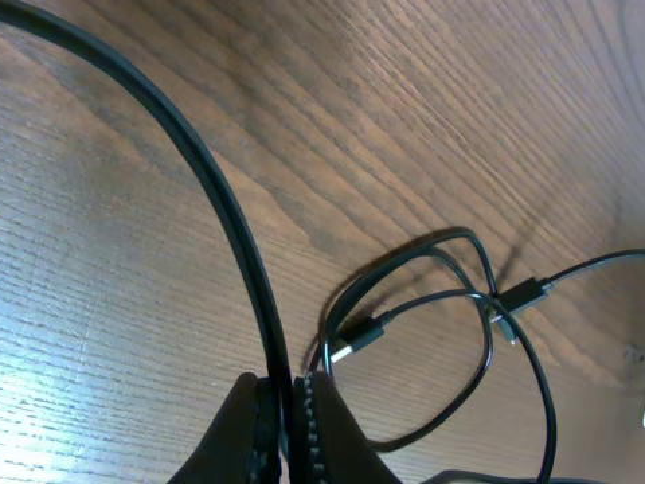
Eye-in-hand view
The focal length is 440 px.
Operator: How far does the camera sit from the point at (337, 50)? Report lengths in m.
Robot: Approximately 0.206 m.
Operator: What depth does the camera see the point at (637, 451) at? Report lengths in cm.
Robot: I'd say 53.9 cm.
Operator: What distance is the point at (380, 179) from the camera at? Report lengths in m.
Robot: Roughly 0.238 m from the viewpoint.
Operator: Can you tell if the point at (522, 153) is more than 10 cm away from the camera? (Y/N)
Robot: Y
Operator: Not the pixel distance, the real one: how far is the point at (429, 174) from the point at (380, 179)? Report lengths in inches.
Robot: Somewhere around 1.4 in.
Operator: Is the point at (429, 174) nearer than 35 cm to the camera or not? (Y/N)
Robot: Y
